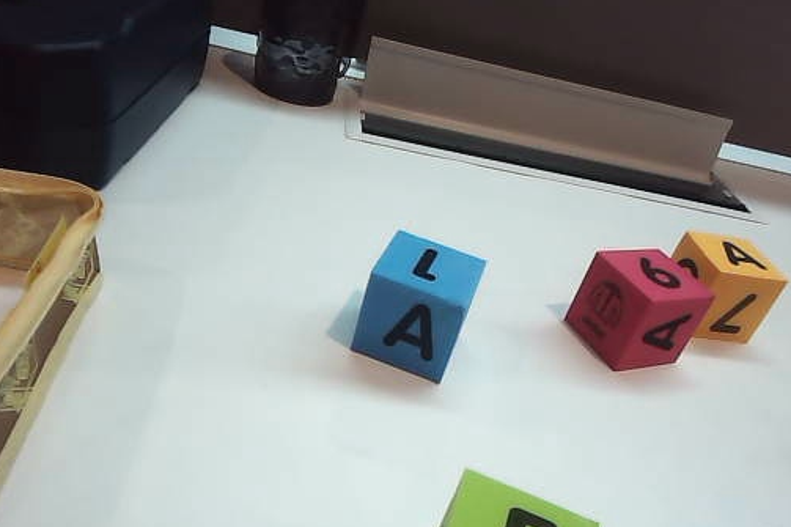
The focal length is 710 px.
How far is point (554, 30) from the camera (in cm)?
68.4
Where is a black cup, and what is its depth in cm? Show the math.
Pixel: (309, 32)
Opposite edges: (261, 29), (356, 41)
Size in the image = √((356 - 261)² + (41 - 29)²) = 96 px
True size ≈ 8.5 cm
Depth = focal length × true size / size in the image = 710 × 8.5 / 96 = 62.9 cm
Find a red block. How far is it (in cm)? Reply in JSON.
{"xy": [639, 310], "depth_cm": 39.4}
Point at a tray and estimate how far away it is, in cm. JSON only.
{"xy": [38, 294], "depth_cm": 27.8}
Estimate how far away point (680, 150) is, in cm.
72.5
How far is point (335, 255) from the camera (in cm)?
44.6
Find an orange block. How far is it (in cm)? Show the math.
Pixel: (730, 285)
Opposite edges: (720, 340), (734, 236)
Size in the image = √((734 - 720)² + (340 - 236)²) = 105 px
True size ≈ 7.1 cm
Depth = focal length × true size / size in the image = 710 × 7.1 / 105 = 48.0 cm
